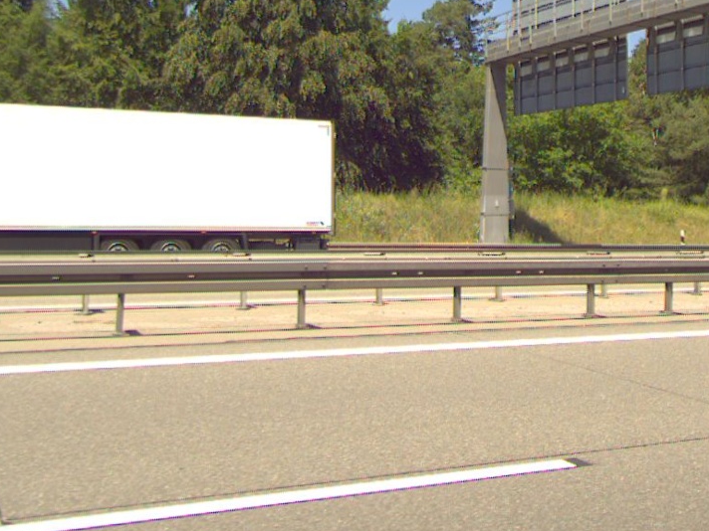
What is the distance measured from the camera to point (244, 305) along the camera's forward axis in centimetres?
1265

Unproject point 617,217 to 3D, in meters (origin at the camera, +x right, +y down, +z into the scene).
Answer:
(11.39, -1.99, 41.75)

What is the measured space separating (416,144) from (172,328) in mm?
44435

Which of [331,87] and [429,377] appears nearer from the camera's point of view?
[429,377]

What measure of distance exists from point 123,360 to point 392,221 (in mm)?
29098

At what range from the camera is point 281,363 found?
27.6 ft

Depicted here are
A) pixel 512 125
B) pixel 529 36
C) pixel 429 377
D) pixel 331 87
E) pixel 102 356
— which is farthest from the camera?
pixel 512 125

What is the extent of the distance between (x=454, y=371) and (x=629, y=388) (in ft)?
4.80

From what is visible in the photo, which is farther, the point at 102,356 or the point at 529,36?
the point at 529,36

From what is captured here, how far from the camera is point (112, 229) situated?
80.6ft

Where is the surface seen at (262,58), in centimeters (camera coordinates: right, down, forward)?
(-443, -969, 4722)

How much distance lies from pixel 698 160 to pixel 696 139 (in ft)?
19.9

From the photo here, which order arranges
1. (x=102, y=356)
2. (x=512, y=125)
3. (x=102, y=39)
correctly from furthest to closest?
(x=512, y=125) > (x=102, y=39) > (x=102, y=356)

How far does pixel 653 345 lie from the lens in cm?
972

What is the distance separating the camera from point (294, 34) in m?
46.1

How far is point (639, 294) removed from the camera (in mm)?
14708

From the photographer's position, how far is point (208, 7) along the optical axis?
51170 mm

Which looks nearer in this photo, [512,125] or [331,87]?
[331,87]

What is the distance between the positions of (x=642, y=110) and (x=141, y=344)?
6540 cm

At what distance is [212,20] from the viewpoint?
49.1 meters

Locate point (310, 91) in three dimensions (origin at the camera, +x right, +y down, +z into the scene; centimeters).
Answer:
(-207, -786, 4581)

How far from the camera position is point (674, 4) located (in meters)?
27.9

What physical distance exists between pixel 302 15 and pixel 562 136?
17466 mm
